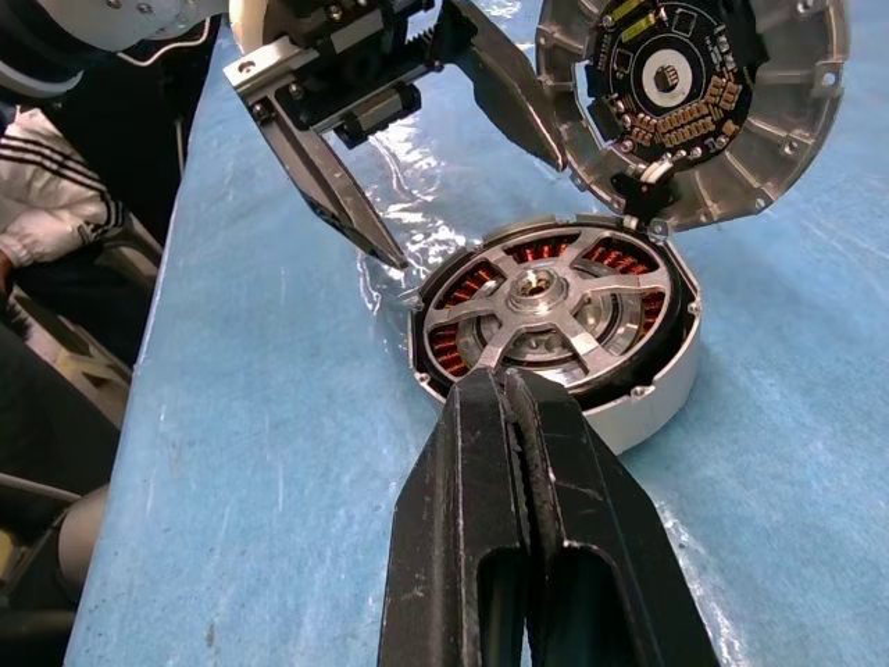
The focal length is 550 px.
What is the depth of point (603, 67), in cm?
16.4
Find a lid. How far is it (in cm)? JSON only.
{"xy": [724, 86], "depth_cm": 13.8}
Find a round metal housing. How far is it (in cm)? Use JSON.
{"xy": [588, 305], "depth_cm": 15.5}
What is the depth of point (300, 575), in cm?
17.1
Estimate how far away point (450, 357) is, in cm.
16.1
